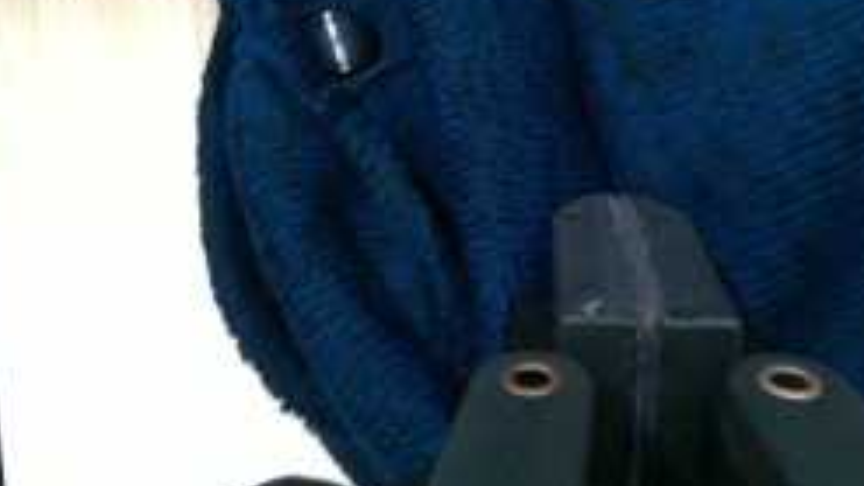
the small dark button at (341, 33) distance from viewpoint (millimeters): 131
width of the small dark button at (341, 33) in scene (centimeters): 1.1
